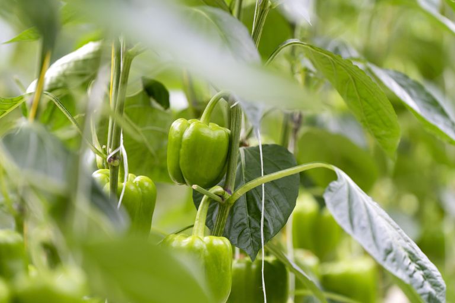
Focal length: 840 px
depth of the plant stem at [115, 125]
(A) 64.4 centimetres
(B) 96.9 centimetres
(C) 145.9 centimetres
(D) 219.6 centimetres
B
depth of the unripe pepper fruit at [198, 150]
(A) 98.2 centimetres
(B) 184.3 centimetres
A
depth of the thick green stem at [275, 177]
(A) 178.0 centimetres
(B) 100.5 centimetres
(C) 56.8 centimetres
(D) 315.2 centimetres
B
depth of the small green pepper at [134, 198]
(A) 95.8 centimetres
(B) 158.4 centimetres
A
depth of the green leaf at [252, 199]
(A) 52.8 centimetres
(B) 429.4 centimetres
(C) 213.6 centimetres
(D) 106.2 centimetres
D
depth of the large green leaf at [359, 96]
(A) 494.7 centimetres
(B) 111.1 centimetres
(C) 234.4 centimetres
B
